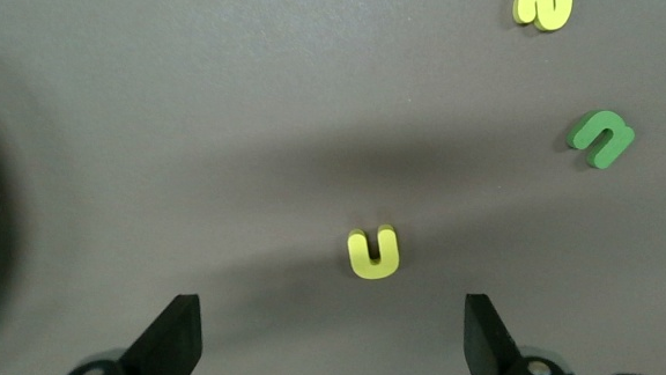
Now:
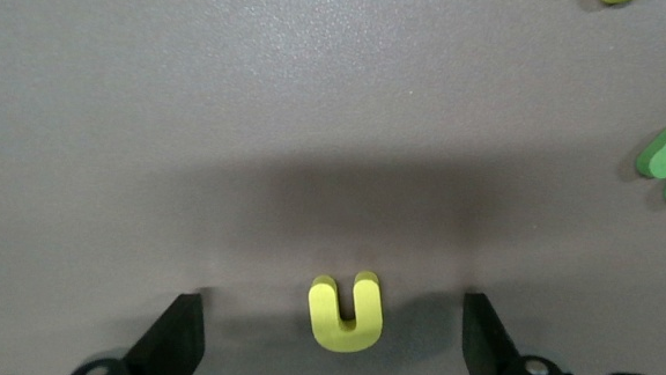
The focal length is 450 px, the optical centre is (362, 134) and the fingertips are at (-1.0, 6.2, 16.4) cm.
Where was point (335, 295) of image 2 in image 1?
[365, 241]
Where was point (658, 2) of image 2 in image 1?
[575, 30]
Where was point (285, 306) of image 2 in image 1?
[330, 251]
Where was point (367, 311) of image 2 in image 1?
[387, 250]
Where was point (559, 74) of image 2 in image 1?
[511, 81]
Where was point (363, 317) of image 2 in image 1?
[385, 255]
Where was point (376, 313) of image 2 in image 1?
[394, 251]
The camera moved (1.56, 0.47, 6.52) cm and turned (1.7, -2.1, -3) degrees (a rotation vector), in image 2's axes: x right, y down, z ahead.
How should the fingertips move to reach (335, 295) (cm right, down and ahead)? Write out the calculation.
Match in image 1: (365, 241)
Lens distortion: small
Corrected for the turn = (365, 241) rotated by (-1.7, 2.1, 3) degrees = (376, 256)
Parallax in x = 376 − 335 = 41 px
Pixels from centre = 376 − 362 = 14 px
Depth = (focal length × move right − pixels from centre × move ahead) / parallax = (450 × 1.56 − 14 × 6.52) / 41 = (702 − 91.28) / 41 = 610.72 / 41 = 14.9 cm
Right of the camera = (x − centre x) × depth / focal length = (335 − 362) × 14.9 / 450 = -0.9 cm
Down from the camera = (y − centre y) × depth / focal length = (295 − 134) × 14.9 / 450 = 5.3 cm
Offset = (right, down, depth) − fingertips = (-0.9, 5.3, 14.9) − (-1.0, 6.2, 16.4) = (0.1, -0.9, -1.5) cm
Would closing now pinch that exact spot? yes
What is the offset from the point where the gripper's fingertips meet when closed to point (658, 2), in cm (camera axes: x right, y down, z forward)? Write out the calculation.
Match in image 1: (575, 30)
Lens distortion: small
Corrected for the turn = (575, 30) rotated by (-1.7, 2.1, 3) degrees = (599, 54)
Parallax in x = 599 − 658 = -59 px
Pixels from centre = 599 − 362 = 237 px
Depth = (focal length × move right − pixels from centre × move ahead) / parallax = (450 × 1.56 − 237 × 6.52) / (-59) = (702 − 1545.24) / (-59) = -843.24 / (-59) = 14.3 cm
Right of the camera = (x − centre x) × depth / focal length = (658 − 362) × 14.3 / 450 = 9.4 cm
Down from the camera = (y − centre y) × depth / focal length = (2 − 134) × 14.3 / 450 = -4.2 cm
Offset = (right, down, depth) − fingertips = (9.4, -4.2, 14.3) − (-1.0, 6.2, 16.4) = (10.4, -10.4, -2.1) cm
Would closing now pinch that exact spot? no
